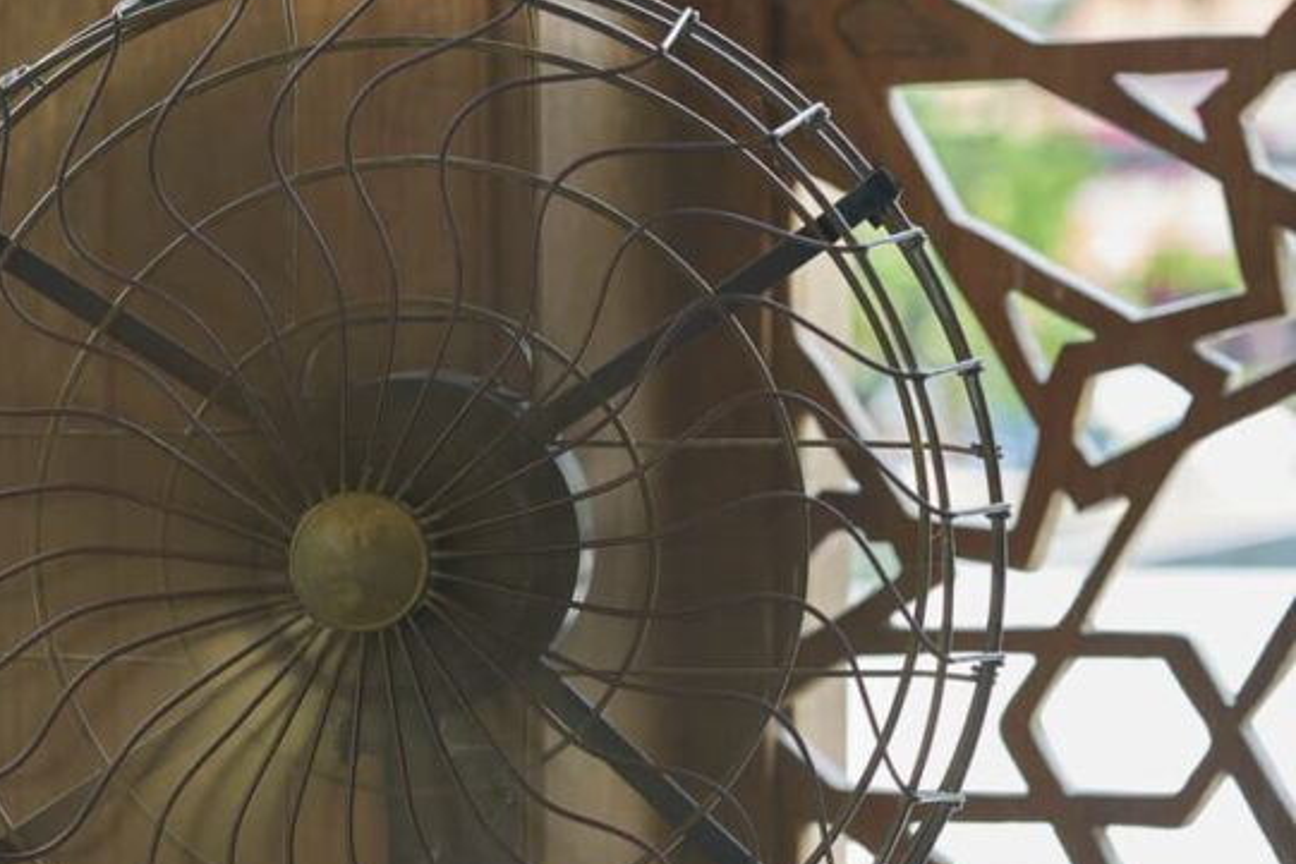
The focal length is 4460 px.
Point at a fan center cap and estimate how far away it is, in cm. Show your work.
Pixel: (360, 561)
Opposite edges: (307, 510), (408, 611)
Apparent span = sqrt((408 - 307)**2 + (611 - 510)**2) = 143 px
True span ~ 5.3 cm
Distance = focal length * true span / apparent span = 4460 * 5.3 / 143 = 165.3 cm
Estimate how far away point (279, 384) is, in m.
1.711
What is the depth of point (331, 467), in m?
1.694
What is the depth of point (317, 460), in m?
1.699
